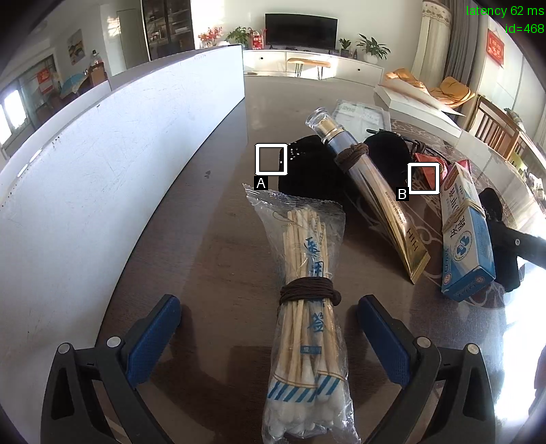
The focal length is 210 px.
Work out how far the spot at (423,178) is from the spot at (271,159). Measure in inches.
around 7.3 inches
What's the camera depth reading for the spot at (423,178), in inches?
around 7.7 inches
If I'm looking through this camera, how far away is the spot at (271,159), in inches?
around 8.0 inches
